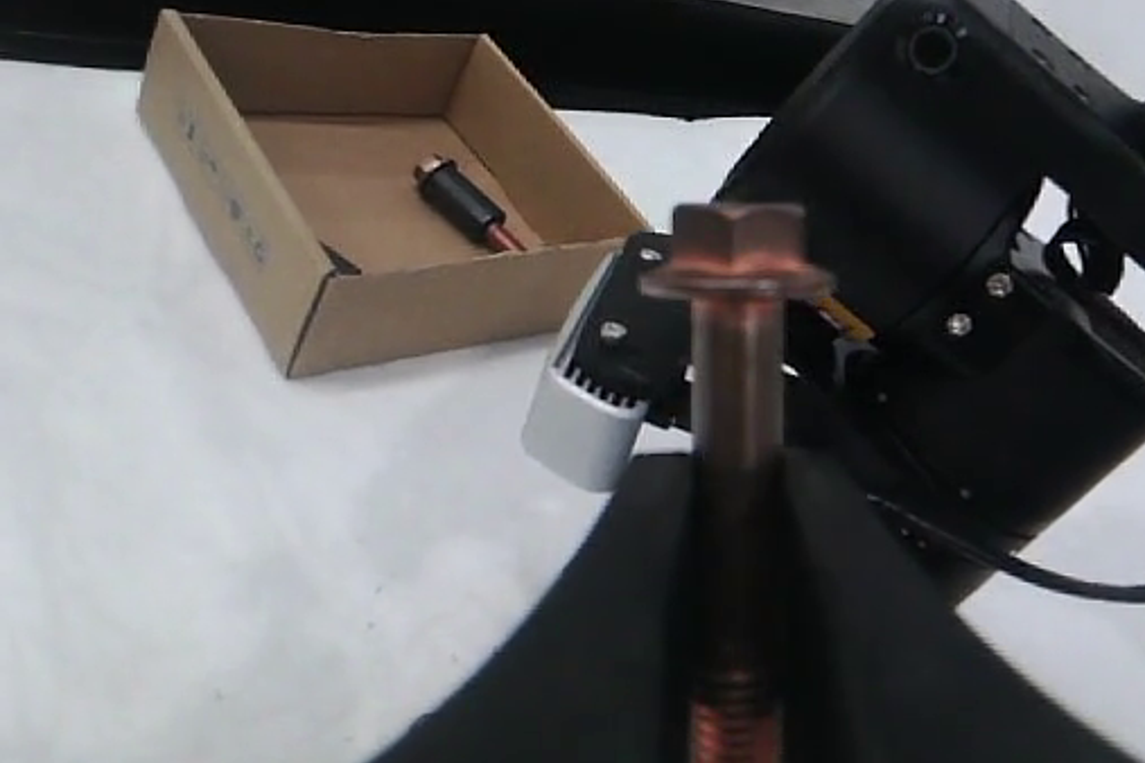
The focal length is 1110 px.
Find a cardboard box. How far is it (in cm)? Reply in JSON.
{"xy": [287, 132], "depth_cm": 48.2}
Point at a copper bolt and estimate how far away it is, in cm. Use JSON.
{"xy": [739, 267], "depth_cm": 10.7}
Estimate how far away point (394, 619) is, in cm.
32.7
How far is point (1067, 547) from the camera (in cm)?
51.3
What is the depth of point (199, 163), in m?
0.408
